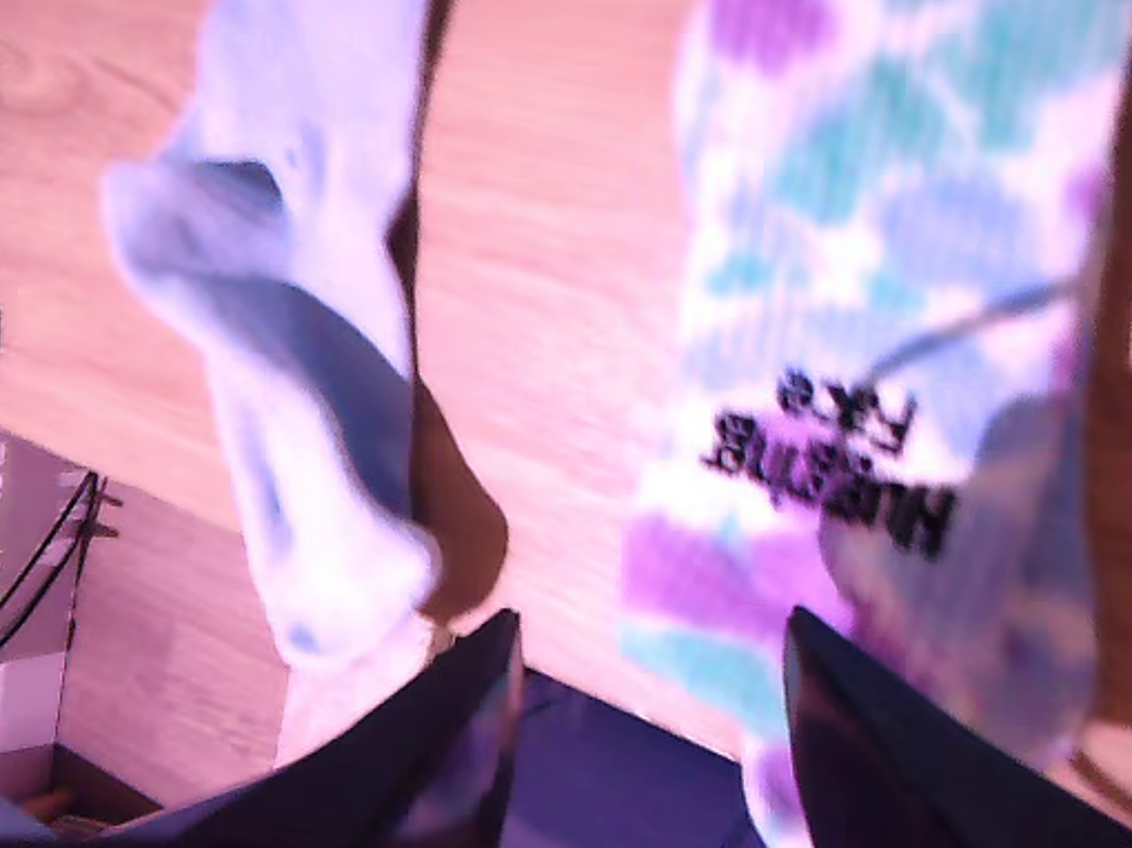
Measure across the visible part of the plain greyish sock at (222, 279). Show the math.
True size ~ 6.4 cm
Edges: (126, 279), (397, 280)
Size in the image = sqrt((397 - 126)**2 + (280 - 279)**2) = 271 px
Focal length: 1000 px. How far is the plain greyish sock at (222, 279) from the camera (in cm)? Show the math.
Depth = focal length * true size / size in the image = 1000 * 6.4 / 271 = 23.6 cm
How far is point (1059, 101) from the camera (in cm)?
16.8
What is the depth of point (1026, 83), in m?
0.172
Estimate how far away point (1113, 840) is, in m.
0.079
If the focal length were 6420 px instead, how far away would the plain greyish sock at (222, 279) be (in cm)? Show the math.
Depth = focal length * true size / size in the image = 6420 * 6.4 / 271 = 151.6 cm
